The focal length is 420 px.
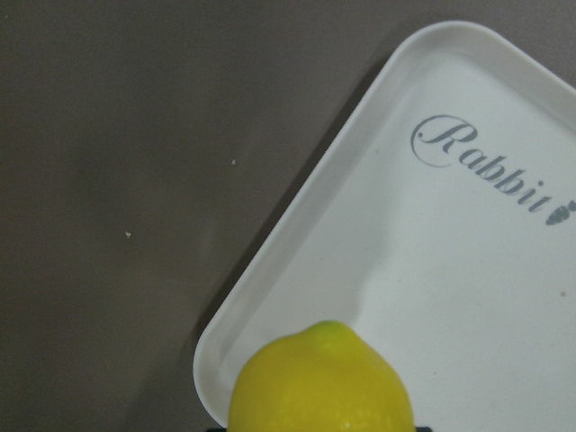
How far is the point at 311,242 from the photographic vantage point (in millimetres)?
202

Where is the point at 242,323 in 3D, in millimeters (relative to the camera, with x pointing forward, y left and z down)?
(205, 22, 51)

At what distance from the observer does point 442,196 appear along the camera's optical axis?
0.658 feet

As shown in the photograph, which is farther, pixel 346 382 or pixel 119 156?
pixel 119 156

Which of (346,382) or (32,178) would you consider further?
(32,178)

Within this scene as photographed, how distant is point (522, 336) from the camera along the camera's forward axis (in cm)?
20.5

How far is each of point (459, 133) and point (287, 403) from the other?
145 mm

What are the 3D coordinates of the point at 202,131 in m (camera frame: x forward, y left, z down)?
(0.201, 0.041, -0.042)

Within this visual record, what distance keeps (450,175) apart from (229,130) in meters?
0.108

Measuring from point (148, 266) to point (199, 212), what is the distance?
3.6cm

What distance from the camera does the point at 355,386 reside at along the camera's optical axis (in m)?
0.131

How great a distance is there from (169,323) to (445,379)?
0.139 metres

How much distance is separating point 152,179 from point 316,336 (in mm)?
110

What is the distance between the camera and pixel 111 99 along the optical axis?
0.200m

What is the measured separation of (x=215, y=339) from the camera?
202 mm

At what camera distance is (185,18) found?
0.649ft

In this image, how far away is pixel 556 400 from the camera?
0.207 meters

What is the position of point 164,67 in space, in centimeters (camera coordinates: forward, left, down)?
(19.9, 5.9, -7.2)

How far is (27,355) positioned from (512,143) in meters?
0.259

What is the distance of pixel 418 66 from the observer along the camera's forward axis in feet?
0.639
